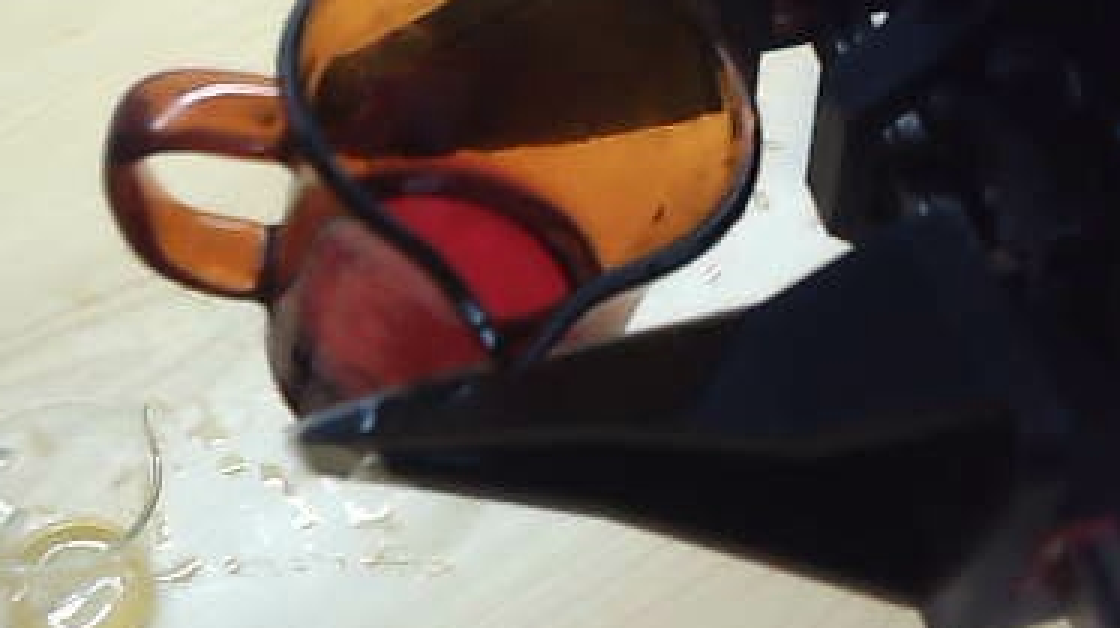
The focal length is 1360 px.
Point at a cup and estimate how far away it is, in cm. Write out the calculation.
Pixel: (505, 112)
Edges: (234, 297), (696, 5)
Apparent size = sqrt((696 - 234)^2 + (297 - 5)^2) = 547 px
True size ≈ 7.4 cm
Depth = focal length * true size / apparent size = 1360 * 7.4 / 547 = 18.4 cm
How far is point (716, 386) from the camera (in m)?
0.15
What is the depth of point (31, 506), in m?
0.45
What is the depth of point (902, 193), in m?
0.18
